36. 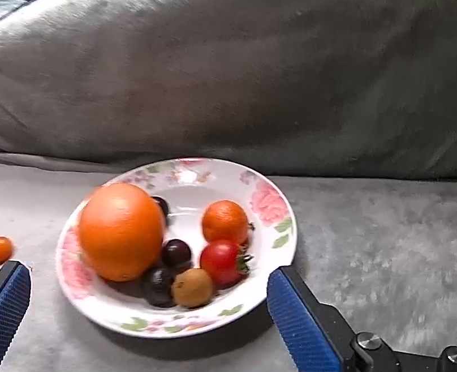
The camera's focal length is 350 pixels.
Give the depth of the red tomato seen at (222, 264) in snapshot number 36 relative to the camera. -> 23 centimeters
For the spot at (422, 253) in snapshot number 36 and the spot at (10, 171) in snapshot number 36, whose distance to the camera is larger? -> The spot at (10, 171) in snapshot number 36
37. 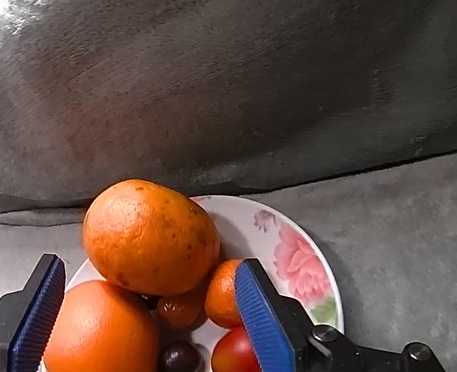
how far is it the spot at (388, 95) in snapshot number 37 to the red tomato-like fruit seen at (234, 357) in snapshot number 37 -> 15 centimeters
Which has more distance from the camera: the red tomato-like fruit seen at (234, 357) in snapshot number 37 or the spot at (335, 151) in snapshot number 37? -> The spot at (335, 151) in snapshot number 37
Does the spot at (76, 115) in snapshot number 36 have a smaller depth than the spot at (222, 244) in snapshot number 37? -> No
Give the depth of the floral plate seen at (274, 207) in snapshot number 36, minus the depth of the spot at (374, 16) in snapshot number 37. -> 13 centimeters
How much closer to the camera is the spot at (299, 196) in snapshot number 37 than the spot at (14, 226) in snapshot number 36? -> 8 centimeters
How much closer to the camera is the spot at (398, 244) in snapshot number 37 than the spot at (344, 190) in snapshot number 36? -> 14 centimeters
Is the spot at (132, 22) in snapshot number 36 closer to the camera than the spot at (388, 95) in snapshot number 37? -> No
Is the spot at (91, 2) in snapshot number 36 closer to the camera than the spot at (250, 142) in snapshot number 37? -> No
